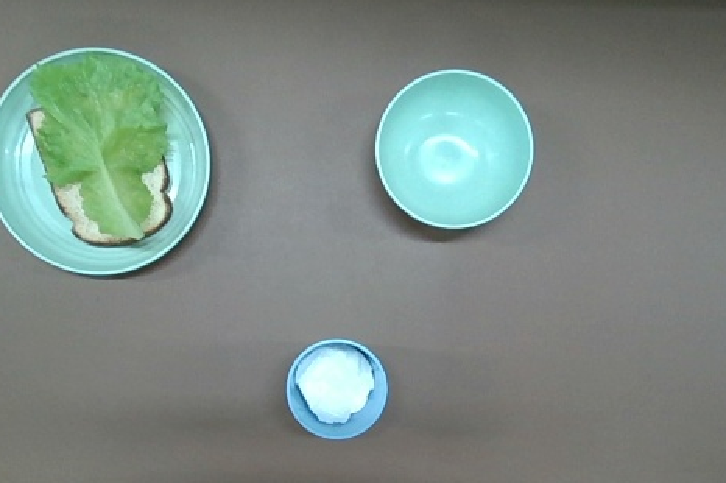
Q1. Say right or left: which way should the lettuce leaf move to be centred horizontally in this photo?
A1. right

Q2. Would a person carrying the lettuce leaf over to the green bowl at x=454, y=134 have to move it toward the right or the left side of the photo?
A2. right

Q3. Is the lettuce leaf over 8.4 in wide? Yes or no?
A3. no

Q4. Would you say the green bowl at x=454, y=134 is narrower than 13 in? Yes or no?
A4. yes

